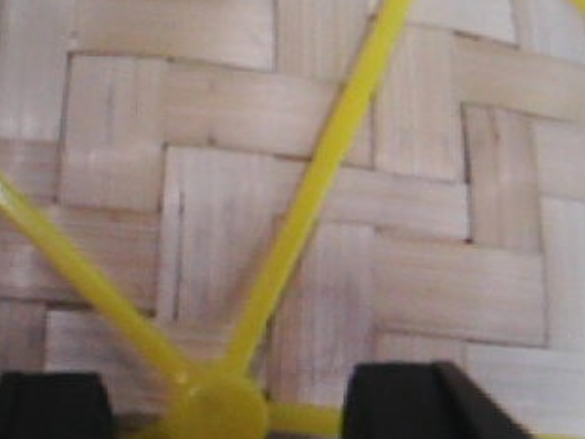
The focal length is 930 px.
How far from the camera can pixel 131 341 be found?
0.449 feet

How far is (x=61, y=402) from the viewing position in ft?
0.336

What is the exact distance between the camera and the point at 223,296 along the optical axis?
0.140m

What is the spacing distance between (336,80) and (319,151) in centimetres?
1.3

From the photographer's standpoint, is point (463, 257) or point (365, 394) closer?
point (365, 394)

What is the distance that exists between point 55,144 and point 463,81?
0.069 m

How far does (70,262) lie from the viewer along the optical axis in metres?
0.139

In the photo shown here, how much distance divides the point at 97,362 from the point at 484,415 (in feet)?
0.203

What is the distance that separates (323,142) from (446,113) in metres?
0.023

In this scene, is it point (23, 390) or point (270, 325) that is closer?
point (23, 390)

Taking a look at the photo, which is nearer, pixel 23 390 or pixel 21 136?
pixel 23 390

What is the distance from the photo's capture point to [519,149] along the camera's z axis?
0.160 m

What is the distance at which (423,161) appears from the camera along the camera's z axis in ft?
0.504

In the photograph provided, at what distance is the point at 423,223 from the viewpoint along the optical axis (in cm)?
15.1

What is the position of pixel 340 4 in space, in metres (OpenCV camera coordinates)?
(0.008, -0.036, 0.157)

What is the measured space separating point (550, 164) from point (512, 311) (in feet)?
0.088

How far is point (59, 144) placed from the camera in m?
0.143

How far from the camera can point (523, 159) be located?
0.525ft

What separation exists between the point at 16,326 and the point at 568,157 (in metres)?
0.096

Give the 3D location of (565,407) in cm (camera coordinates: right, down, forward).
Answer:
(4.3, 3.0, 15.5)

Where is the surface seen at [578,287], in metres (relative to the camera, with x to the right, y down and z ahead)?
(0.047, 0.011, 0.159)
